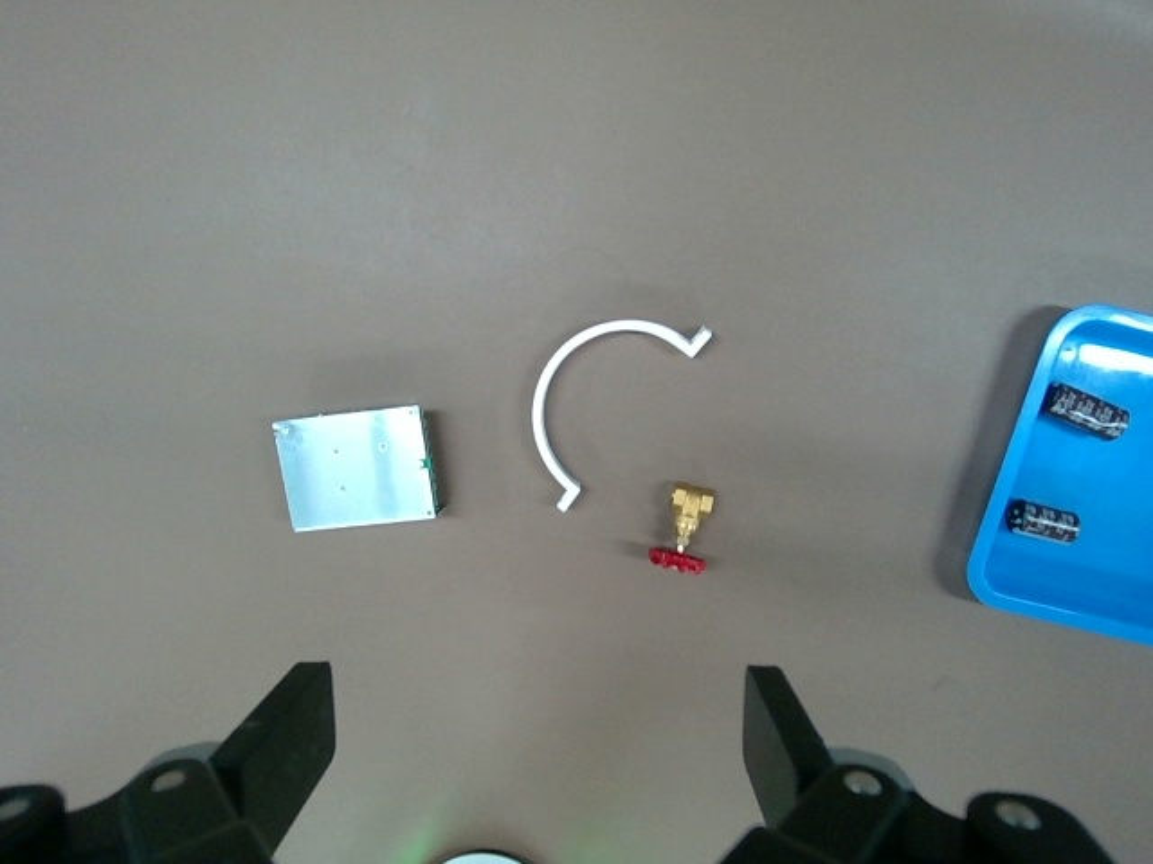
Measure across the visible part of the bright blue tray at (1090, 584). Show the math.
Physical size ≈ 25.7 cm
Edges: (1060, 321), (1060, 621)
Size in pixels = 621 - 321 = 300 px
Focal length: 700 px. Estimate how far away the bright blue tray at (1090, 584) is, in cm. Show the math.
Distance from the camera = focal length * physical size / size in pixels = 700 * 25.7 / 300 = 60.0 cm
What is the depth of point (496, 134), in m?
0.582
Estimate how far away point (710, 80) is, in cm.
56.6
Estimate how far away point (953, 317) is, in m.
0.587
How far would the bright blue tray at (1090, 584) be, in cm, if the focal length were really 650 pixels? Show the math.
Distance from the camera = focal length * physical size / size in pixels = 650 * 25.7 / 300 = 55.7 cm
